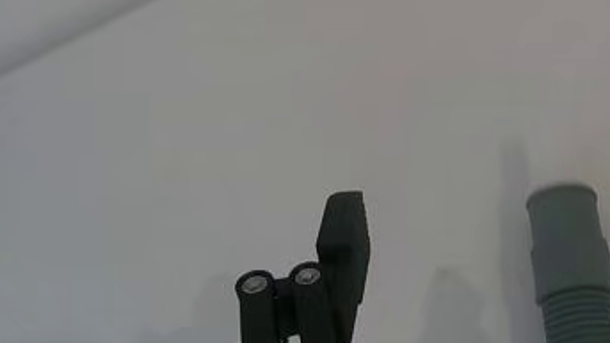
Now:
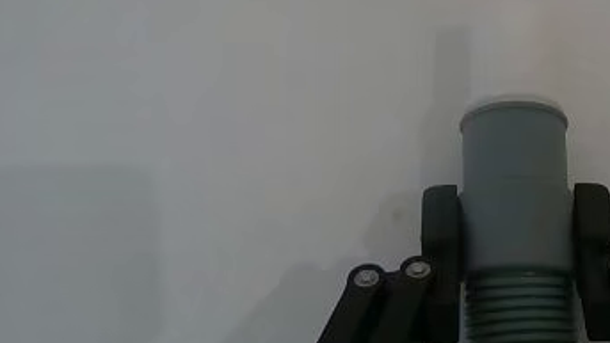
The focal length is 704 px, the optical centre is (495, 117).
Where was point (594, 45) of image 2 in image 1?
out of view
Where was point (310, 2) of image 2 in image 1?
[413, 132]
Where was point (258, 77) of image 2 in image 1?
[378, 185]
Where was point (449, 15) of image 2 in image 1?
[513, 136]
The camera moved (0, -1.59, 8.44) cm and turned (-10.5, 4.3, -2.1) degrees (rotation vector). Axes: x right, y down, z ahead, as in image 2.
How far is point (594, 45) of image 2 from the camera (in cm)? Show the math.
Same point in image 1: out of view, so can't triangulate
Depth by eye ≈ 21.9 cm
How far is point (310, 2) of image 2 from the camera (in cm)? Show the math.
Same point in image 1: (413, 132)
Lens distortion: small
Corrected for the turn = (413, 132) rotated by (10.5, -4.3, 2.1) degrees = (359, -3)
Shift in x = 359 − 310 = 49 px
Pixels from centre = 359 − 495 = -136 px
Depth = (focal length × move right − pixels from centre × move ahead) ÷ shift = (704 × 0 − (-136) × 8.44) ÷ 49 = (0 − (-1147.84)) ÷ 49 = 1147.84 ÷ 49 = 23.4 cm
